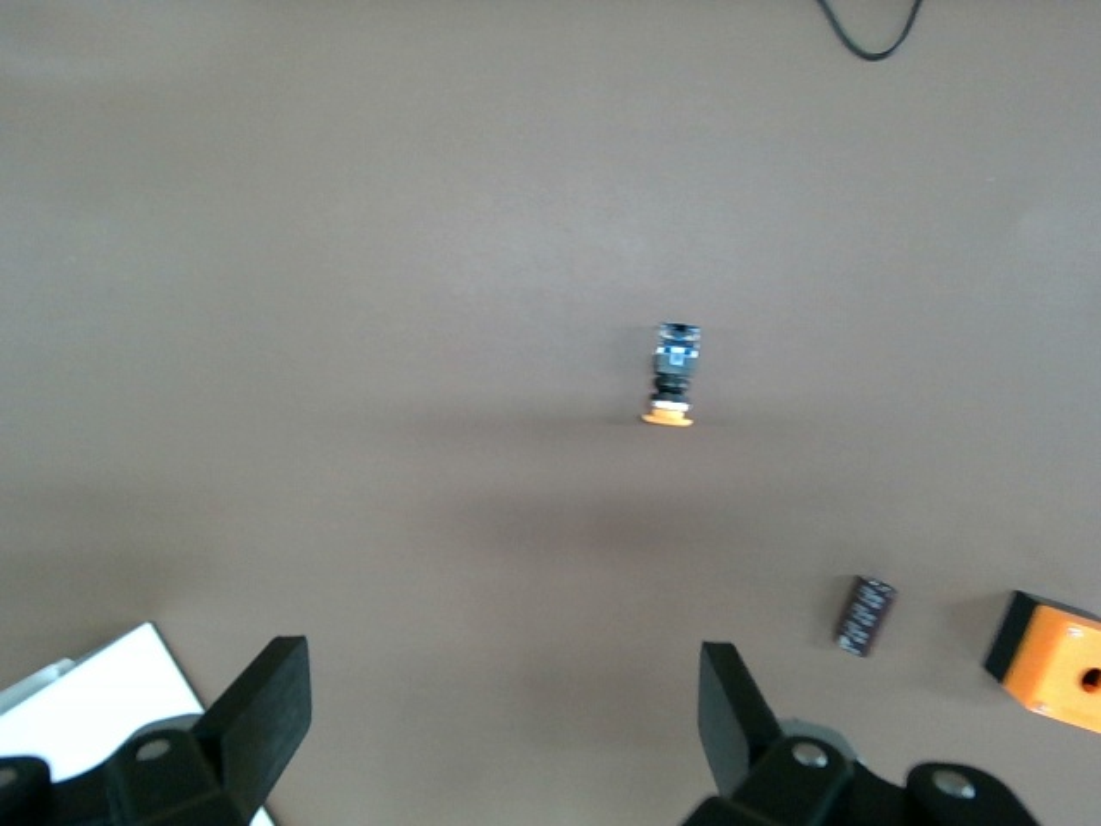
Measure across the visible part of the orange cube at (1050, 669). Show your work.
Physical size: about 8.7 cm
Endpoints: (1036, 713), (1071, 607)
Size in pixels = sqrt((1071 - 1036)^2 + (713 - 607)^2) = 112 px
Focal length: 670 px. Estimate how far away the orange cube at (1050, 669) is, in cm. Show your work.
Distance = focal length * physical size / size in pixels = 670 * 8.7 / 112 = 52.0 cm
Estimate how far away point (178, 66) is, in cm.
54.3
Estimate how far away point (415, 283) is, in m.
0.556
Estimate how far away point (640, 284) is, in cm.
54.5
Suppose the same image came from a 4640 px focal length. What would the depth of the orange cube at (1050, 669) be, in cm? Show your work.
Distance = focal length * physical size / size in pixels = 4640 * 8.7 / 112 = 360.4 cm
